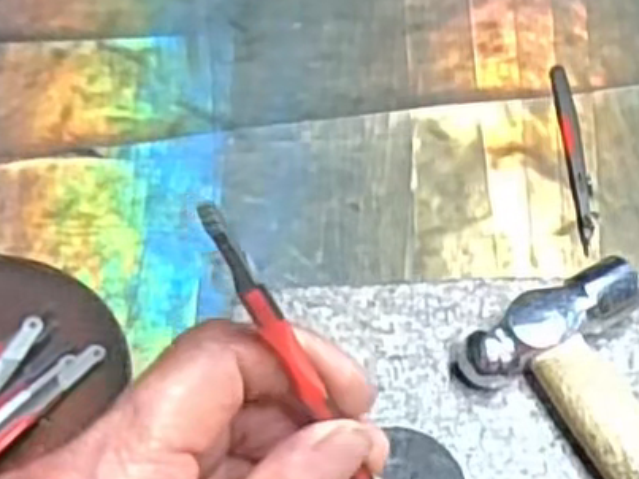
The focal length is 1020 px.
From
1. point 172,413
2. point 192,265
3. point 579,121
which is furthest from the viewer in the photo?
point 579,121

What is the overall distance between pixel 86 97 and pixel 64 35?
0.161 ft

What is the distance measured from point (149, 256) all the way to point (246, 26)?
0.148 meters

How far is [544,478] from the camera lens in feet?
0.951

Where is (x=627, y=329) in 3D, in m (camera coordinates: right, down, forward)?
(0.098, 0.029, 0.320)

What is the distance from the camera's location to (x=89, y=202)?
1.401 ft

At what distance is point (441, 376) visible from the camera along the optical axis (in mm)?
311

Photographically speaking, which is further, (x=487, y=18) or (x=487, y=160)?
(x=487, y=18)

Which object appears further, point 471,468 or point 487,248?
point 487,248

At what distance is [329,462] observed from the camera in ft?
0.750

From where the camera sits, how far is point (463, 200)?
1.404 ft

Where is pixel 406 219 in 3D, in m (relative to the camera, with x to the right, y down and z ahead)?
(0.036, -0.008, 0.423)

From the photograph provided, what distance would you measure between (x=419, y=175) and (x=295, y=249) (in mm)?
67

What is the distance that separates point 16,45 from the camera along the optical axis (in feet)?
1.612

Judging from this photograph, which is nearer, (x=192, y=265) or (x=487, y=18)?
(x=192, y=265)

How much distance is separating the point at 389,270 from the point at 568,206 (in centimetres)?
8.3

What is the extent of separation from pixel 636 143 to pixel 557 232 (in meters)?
0.066

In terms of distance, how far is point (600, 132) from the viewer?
44.8cm

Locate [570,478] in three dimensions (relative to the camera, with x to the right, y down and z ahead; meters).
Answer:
(0.072, 0.068, 0.289)

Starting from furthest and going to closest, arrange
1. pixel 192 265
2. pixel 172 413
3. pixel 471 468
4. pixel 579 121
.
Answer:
pixel 579 121
pixel 192 265
pixel 471 468
pixel 172 413

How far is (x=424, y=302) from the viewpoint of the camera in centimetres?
32.8

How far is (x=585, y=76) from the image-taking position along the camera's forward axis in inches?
18.54

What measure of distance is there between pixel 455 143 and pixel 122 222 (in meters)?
0.145
